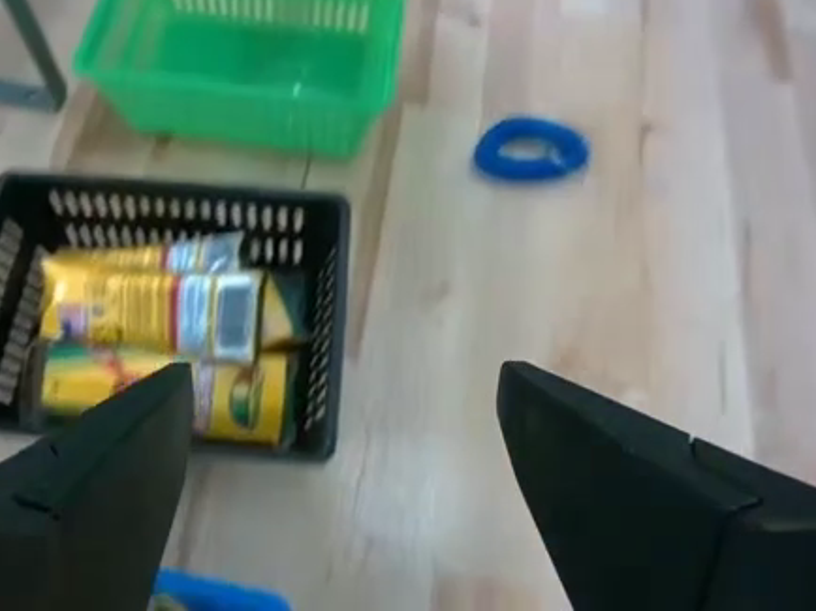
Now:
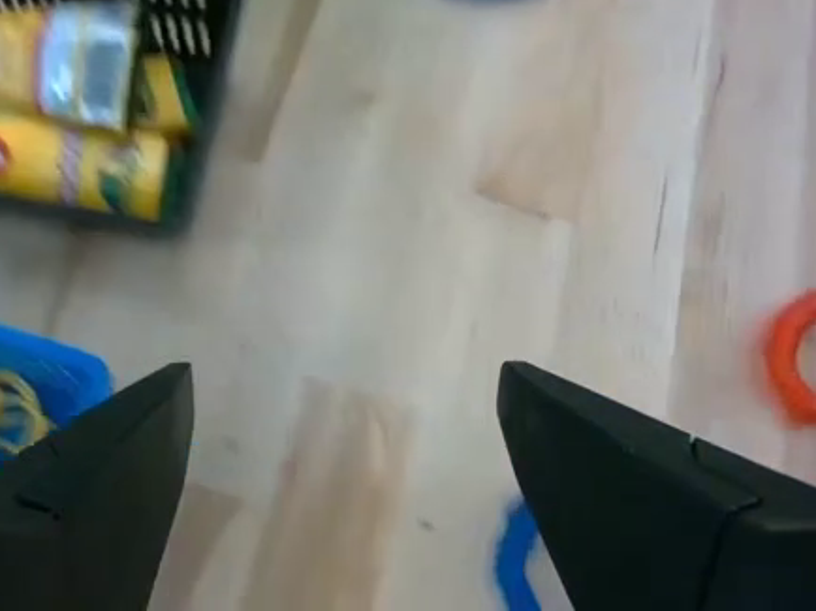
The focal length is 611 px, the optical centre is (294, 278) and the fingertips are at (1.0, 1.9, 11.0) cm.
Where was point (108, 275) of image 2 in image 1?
[244, 495]
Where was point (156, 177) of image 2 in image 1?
[279, 394]
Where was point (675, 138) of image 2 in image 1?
[720, 304]
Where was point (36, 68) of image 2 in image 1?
[171, 312]
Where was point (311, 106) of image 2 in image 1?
[394, 302]
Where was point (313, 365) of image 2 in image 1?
[440, 558]
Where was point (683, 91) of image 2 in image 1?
[717, 258]
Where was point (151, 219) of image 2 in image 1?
[273, 434]
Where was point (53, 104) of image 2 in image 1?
[188, 342]
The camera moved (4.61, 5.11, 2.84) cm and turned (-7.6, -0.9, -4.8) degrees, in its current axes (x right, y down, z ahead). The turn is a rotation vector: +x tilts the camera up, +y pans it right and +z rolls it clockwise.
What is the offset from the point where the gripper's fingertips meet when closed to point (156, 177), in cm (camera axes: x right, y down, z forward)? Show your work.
Match in image 1: (279, 394)
Lens distortion: small
Without the rotation = (279, 394) rotated by (7.6, 0.9, 4.8) degrees = (283, 310)
Disparity in y = 310 − 177 = 133 px
Pixels from centre = 310 − 278 = 32 px
Depth = (focal length × move down − pixels from centre × move ahead) / disparity = (611 × 5.11 − 32 × 2.84) / 133 = (3122.21 − 90.88) / 133 = 3031.33 / 133 = 22.8 cm
Right of the camera = (x − centre x) × depth / focal length = (156 − 294) × 22.8 / 611 = -5.1 cm
Down from the camera = (y − centre y) × depth / focal length = (177 − 278) × 22.8 / 611 = -3.8 cm
From the fingertips = (right, down, depth) − fingertips = (-5.1, -3.8, 22.8) − (1.0, 1.9, 11.0) = (-6.1, -5.7, 11.8) cm
Would the fingertips close on that exact spot? no
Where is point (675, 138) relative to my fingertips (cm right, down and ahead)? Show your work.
Match in image 1: (720, 304)
Lens distortion: small
Without the rotation = (720, 304) rotated by (7.6, 0.9, 4.8) degrees = (734, 259)
Disparity in y = 259 − 138 = 121 px
Pixels from centre = 259 − 278 = -19 px
Depth = (focal length × move down − pixels from centre × move ahead) / disparity = (611 × 5.11 − (-19) × 2.84) / 121 = (3122.21 − (-53.96)) / 121 = 3176.17 / 121 = 26.2 cm
Right of the camera ≈ 16.5 cm
Down from the camera ≈ -6.1 cm
From the fingertips = (right, down, depth) − fingertips = (16.5, -6.1, 26.2) − (1.0, 1.9, 11.0) = (15.5, -8.0, 15.2) cm
Would the fingertips close on that exact spot? no
